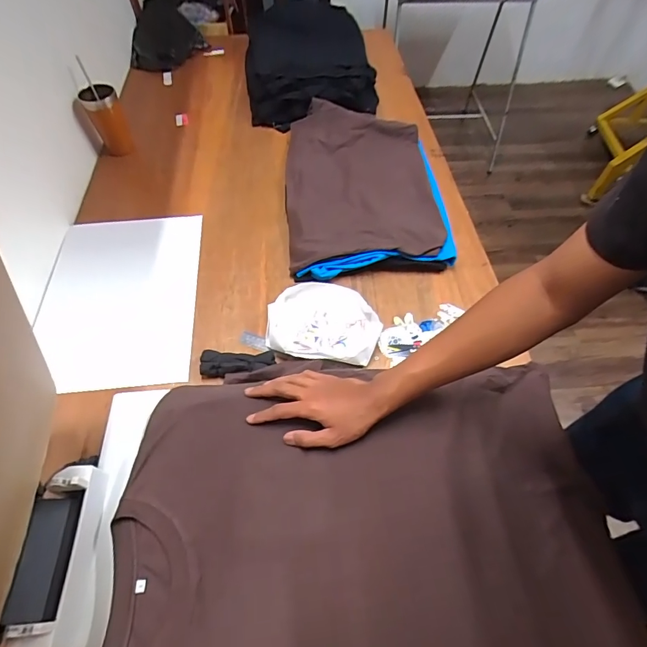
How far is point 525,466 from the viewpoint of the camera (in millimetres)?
608

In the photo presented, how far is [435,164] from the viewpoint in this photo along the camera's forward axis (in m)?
1.08

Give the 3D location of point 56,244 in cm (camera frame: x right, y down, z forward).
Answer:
(-71.5, -21.3, 108.2)

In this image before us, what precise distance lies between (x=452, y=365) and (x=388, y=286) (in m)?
0.37

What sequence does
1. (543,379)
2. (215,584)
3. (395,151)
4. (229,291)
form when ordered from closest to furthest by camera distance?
1. (215,584)
2. (543,379)
3. (229,291)
4. (395,151)

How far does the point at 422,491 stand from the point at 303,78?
40.43 inches

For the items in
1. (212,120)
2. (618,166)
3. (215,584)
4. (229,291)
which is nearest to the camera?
(215,584)

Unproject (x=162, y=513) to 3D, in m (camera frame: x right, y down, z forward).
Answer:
(-0.192, 0.226, 0.481)

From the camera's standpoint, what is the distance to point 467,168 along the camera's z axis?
235.2 centimetres

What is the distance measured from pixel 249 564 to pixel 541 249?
202.6 centimetres

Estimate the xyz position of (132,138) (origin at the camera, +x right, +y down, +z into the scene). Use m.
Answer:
(-0.483, -0.468, 1.022)

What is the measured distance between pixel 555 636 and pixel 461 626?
116mm

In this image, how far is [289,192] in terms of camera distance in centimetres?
93.6

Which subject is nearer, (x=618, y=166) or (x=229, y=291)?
(x=229, y=291)

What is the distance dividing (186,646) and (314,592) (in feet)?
0.46

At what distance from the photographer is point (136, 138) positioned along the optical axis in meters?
1.03

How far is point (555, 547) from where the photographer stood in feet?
1.81

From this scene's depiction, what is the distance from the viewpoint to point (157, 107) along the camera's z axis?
1130 millimetres

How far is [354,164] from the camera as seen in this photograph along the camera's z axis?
1.03 metres

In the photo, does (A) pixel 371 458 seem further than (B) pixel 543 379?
No

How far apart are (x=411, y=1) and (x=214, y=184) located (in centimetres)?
160.4

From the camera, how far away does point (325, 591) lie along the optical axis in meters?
0.46

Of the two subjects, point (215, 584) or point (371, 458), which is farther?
point (371, 458)
